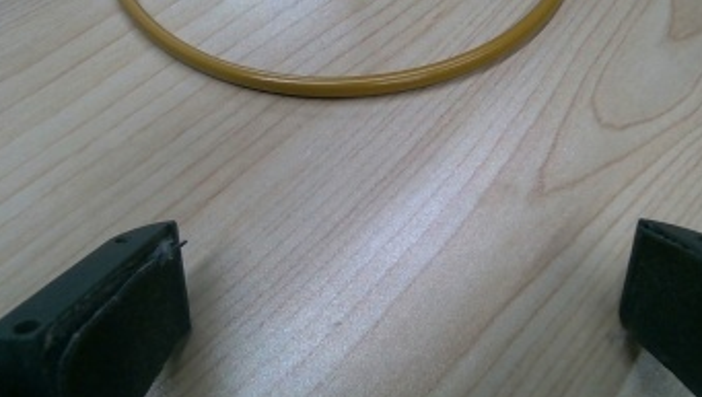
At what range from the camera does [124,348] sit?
67mm

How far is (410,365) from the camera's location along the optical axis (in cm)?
9.0

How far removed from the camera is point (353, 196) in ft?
0.36

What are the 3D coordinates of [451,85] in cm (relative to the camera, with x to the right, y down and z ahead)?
(2.8, -3.1, 12.4)

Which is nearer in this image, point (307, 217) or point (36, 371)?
point (36, 371)

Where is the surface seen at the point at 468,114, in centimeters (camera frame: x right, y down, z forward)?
(3.1, -2.2, 11.9)

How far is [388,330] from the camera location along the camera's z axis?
9.4 cm

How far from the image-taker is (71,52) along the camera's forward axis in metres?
0.13

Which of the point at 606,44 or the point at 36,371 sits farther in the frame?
the point at 606,44

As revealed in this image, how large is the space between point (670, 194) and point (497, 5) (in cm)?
7.4

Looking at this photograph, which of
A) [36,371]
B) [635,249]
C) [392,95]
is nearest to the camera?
[36,371]

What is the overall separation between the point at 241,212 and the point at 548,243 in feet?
0.24

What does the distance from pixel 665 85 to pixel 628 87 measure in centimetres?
1.0

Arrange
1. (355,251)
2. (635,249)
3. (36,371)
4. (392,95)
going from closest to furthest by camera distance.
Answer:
(36,371), (635,249), (355,251), (392,95)

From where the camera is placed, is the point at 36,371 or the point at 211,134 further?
the point at 211,134

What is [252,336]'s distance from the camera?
0.09 meters

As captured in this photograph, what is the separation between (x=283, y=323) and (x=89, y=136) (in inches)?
2.90

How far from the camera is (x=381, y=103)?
0.12 metres

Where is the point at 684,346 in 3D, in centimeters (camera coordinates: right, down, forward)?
(5.2, 2.3, 6.8)

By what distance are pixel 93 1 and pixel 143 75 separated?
0.04 m

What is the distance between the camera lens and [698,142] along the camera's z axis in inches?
4.47

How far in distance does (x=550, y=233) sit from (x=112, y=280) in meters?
0.09

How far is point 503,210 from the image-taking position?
0.347ft
